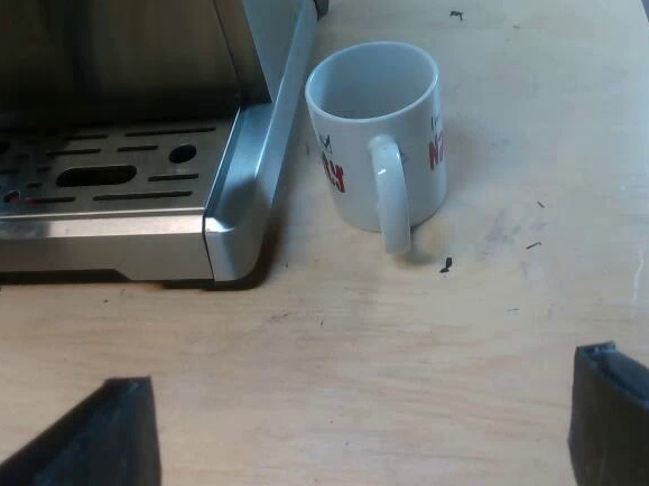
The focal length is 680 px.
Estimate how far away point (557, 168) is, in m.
0.473
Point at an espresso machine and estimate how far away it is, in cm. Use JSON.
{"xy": [141, 93], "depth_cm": 49.9}
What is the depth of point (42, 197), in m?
0.450
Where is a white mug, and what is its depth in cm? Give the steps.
Pixel: (372, 93)
Edges: (321, 152), (442, 142)
Span in pixels = sqrt((442 - 321)**2 + (152 - 142)**2) = 121 px
Real span ~ 7.5 cm
Depth = focal length * real span / span in pixels = 680 * 7.5 / 121 = 42.1 cm
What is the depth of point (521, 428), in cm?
35.2
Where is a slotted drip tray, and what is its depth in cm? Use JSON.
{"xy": [74, 168], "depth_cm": 46.7}
